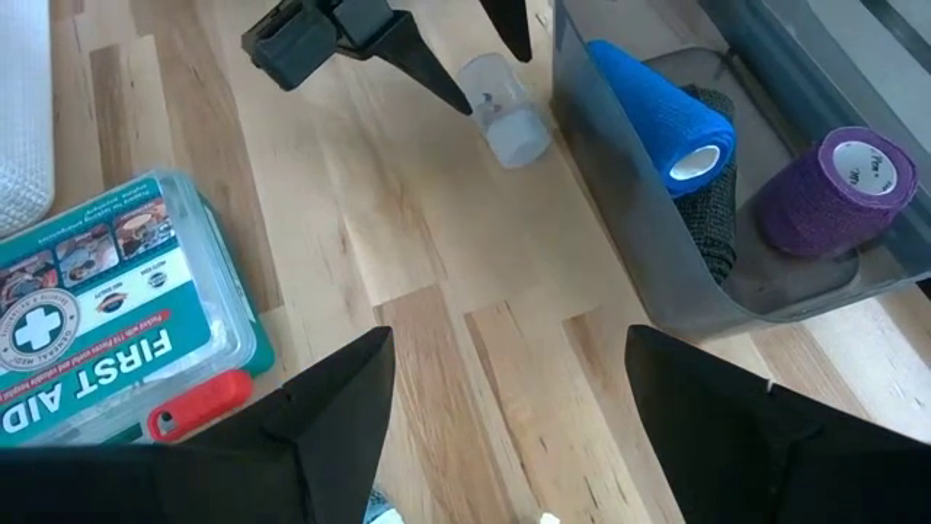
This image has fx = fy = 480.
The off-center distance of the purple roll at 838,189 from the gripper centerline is 15.2 centimetres right.
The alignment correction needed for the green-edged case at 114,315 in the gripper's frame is 16.9 centimetres left and 3.7 centimetres down.
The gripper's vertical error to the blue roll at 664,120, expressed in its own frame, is 4.2 centimetres up.
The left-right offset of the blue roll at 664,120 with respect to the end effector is 7.2 centimetres right.
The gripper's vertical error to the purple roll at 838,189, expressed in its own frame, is 1.3 centimetres up.
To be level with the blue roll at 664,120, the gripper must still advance 12.1 centimetres.
